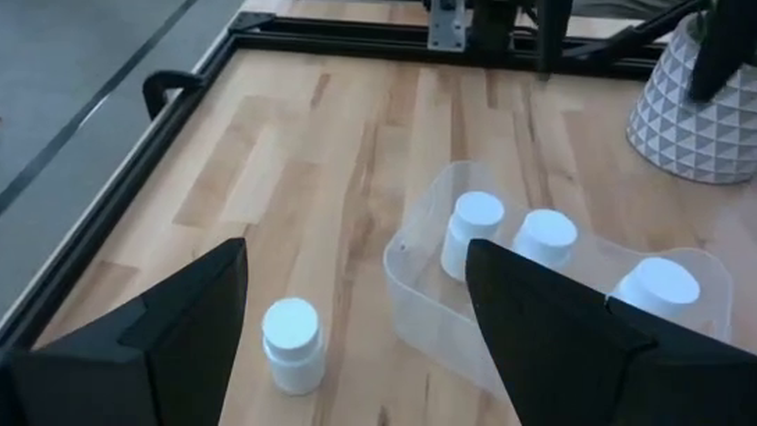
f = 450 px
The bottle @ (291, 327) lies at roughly 29 centimeters from the camera.
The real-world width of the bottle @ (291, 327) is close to 4 centimeters.
